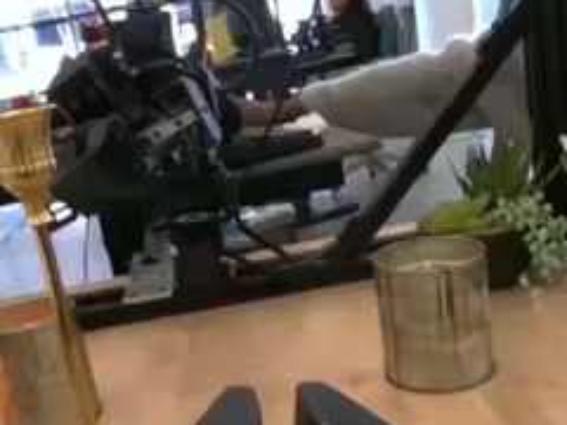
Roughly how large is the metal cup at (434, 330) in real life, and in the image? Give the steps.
Actual size ≈ 11.2 cm
Endpoints: (427, 237), (439, 390)
Size in the image = √((439 − 427)² + (390 − 237)²) = 153 px
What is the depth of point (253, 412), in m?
0.095
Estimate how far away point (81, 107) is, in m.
0.602
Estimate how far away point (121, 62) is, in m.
0.612
